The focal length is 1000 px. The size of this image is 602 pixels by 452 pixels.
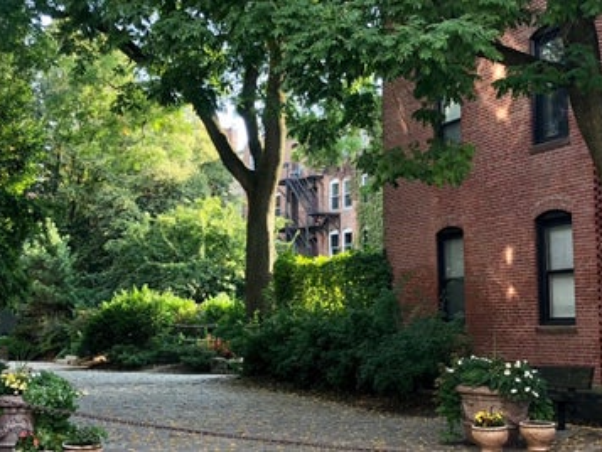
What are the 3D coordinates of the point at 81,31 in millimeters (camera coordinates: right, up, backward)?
(-4634, 4124, -20965)

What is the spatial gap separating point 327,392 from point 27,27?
10.5 m

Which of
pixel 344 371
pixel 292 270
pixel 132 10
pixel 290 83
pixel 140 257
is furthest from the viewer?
pixel 140 257

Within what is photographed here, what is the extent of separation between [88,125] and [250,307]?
9879 millimetres

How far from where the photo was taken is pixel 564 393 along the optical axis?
13088 millimetres

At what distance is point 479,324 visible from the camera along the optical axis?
17.9m

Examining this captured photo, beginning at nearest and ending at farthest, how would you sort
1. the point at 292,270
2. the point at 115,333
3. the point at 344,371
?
the point at 344,371 → the point at 292,270 → the point at 115,333

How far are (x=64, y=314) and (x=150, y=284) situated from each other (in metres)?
5.33

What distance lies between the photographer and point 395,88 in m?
20.4

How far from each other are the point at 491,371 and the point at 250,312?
12.4 metres

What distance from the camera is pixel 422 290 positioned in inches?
764

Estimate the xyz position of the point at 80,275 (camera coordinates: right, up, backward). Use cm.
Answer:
(-1047, -236, -4701)

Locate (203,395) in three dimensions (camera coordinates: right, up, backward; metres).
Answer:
(-1.86, -3.22, -19.01)

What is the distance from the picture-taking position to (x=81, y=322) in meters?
35.6

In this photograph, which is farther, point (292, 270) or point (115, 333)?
point (115, 333)

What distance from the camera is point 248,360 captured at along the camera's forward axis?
870 inches

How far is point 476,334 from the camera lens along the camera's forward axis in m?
18.0

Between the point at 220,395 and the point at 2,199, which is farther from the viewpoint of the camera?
the point at 2,199

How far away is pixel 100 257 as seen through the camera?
49.1 m

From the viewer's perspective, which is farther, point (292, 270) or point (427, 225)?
point (292, 270)

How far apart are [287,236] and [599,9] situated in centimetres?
4857

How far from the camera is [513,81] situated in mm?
11354

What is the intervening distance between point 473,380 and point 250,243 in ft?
40.7
